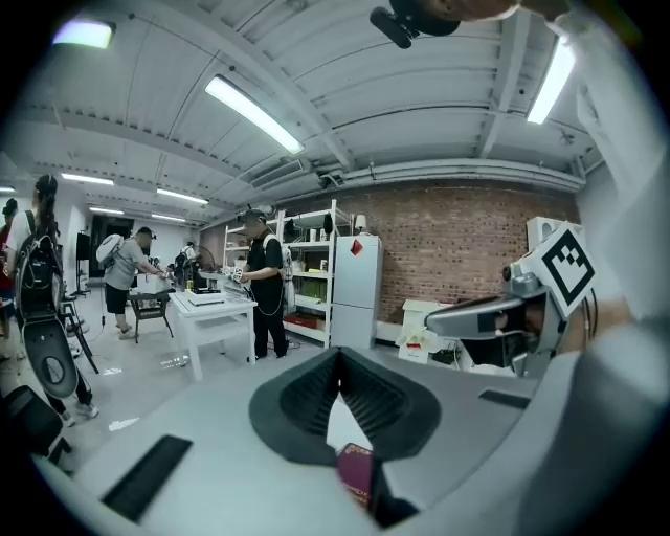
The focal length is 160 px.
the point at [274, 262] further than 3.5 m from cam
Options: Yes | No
No
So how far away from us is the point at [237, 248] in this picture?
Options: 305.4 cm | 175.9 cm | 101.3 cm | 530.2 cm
305.4 cm
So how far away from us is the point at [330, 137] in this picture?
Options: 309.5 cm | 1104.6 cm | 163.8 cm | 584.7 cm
163.8 cm
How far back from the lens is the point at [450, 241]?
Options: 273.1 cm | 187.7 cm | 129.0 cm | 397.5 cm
187.7 cm
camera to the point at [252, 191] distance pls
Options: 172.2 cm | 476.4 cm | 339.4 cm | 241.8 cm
339.4 cm
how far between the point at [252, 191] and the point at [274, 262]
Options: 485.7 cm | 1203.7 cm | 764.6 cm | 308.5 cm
308.5 cm
